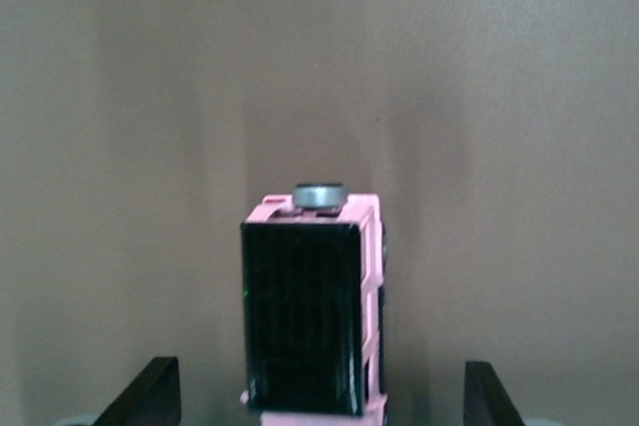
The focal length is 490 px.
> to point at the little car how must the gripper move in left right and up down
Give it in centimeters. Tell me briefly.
Translate 0.4 cm to the left and 4.5 cm up.
